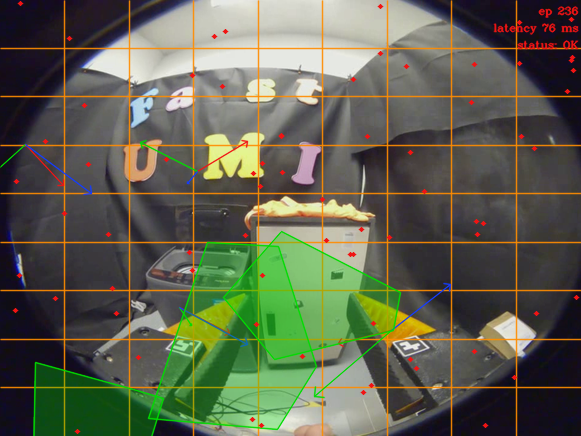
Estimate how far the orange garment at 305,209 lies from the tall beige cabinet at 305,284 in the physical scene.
0.278 m
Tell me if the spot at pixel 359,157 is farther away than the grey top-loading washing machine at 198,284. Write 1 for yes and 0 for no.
1
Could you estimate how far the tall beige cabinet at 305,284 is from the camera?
0.599 m
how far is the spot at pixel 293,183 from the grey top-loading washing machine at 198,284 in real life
0.822 m
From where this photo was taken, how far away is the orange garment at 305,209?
0.577 m
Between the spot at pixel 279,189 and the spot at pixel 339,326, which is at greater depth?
the spot at pixel 279,189
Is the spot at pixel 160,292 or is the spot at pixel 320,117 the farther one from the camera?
the spot at pixel 320,117
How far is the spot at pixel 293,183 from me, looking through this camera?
1.142 m
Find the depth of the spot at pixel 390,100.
0.687 m
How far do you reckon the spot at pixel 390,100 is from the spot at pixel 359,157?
0.493 m
